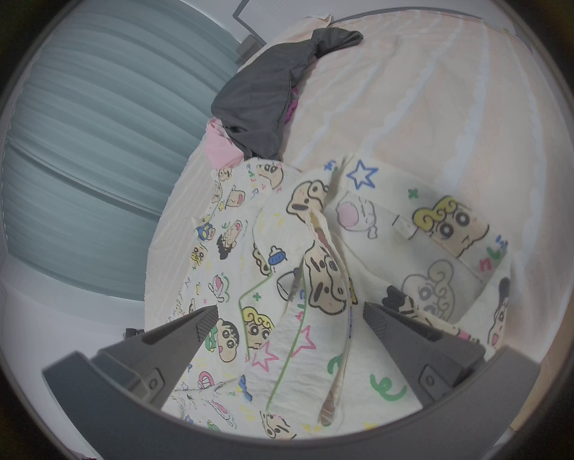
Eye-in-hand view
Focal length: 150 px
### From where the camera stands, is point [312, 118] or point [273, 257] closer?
Out of point [312, 118] and point [273, 257], closest to the camera is point [273, 257].

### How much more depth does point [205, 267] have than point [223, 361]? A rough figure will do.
Along the optical axis, point [205, 267] is offset behind point [223, 361] by 0.08 m.

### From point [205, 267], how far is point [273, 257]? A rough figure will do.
Taking depth into account, point [205, 267] and point [273, 257] are 0.16 m apart.

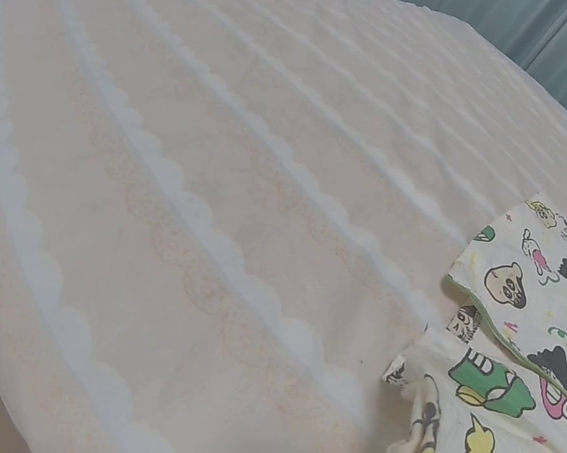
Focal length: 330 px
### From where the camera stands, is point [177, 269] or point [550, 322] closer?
Out of point [177, 269] and point [550, 322], closest to the camera is point [177, 269].

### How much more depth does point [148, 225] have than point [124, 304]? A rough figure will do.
Along the optical axis, point [148, 225] is offset behind point [124, 304] by 0.03 m.

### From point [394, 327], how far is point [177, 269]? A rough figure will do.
Taking depth into account, point [394, 327] and point [177, 269] are 0.11 m apart.

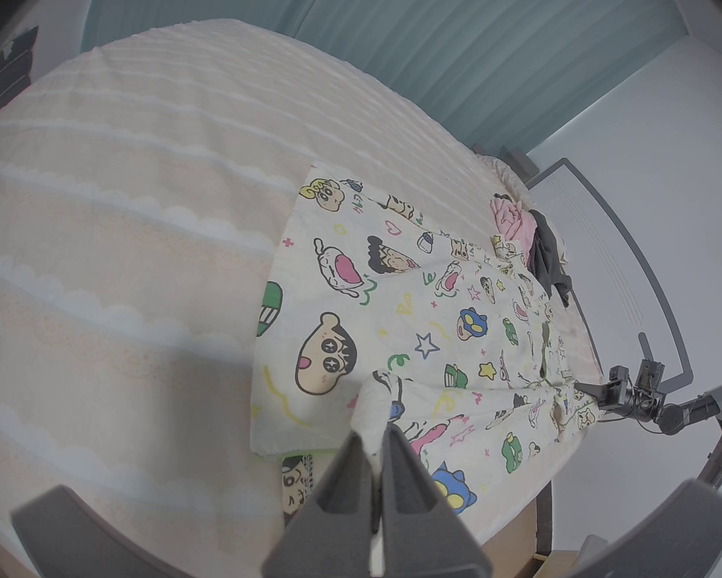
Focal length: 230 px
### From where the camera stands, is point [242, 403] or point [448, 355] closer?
Out of point [242, 403] and point [448, 355], closest to the camera is point [242, 403].

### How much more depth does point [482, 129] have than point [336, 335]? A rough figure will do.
Along the optical axis, point [482, 129] is offset behind point [336, 335] by 1.14 m.

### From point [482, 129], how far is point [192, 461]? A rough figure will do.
Taking depth into account, point [482, 129] and point [192, 461] are 1.95 m apart.

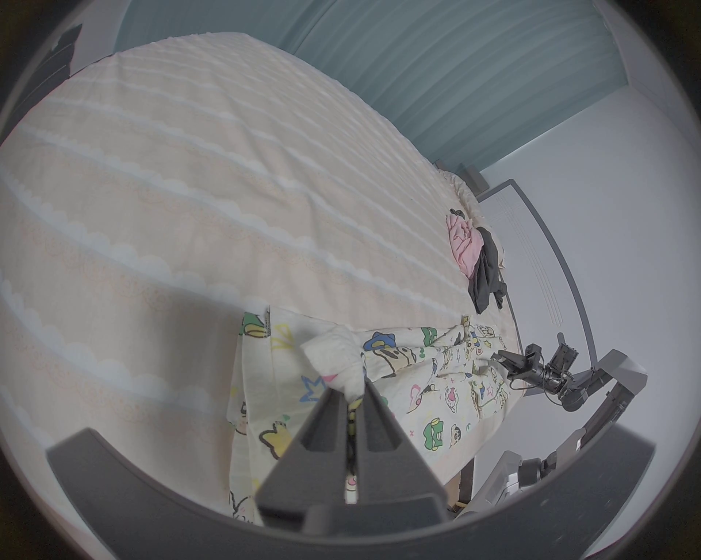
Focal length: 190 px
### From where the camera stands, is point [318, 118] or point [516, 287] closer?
Out of point [318, 118] and point [516, 287], closest to the camera is point [318, 118].

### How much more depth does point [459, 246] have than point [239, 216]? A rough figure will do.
Along the optical axis, point [459, 246] is offset behind point [239, 216] by 0.37 m.

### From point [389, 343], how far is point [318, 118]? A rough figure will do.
Taking depth into account, point [389, 343] and point [318, 118] are 0.47 m apart.

